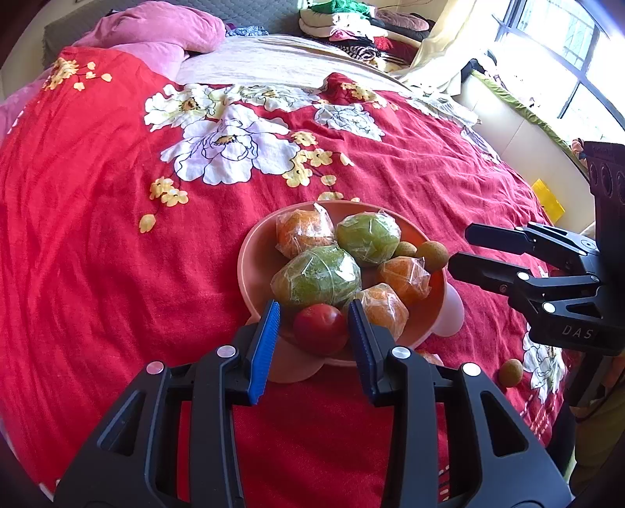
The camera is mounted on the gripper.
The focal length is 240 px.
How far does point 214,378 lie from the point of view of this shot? 6.3 centimetres from the camera.
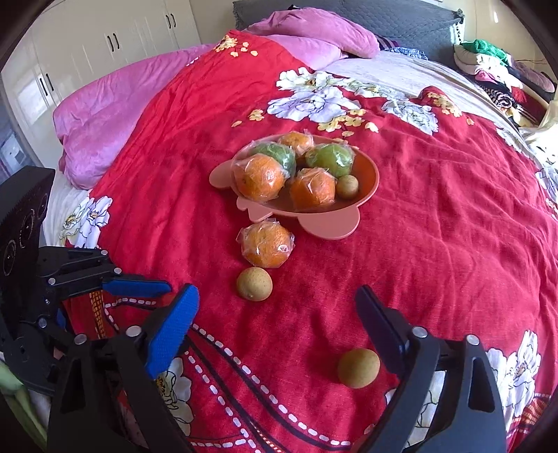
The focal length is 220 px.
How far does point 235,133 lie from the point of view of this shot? 28.1 centimetres from the camera.
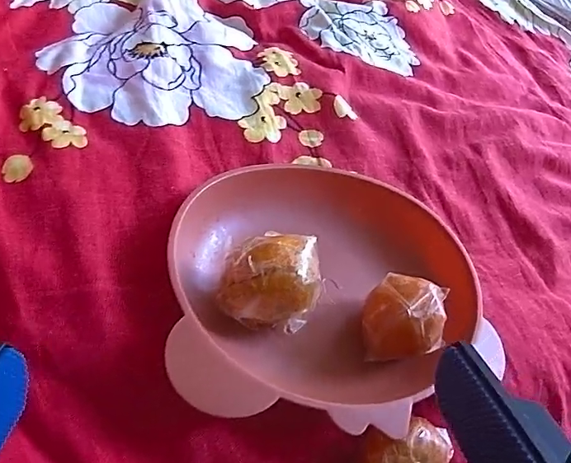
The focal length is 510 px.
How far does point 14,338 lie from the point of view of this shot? 18.3 centimetres from the camera.
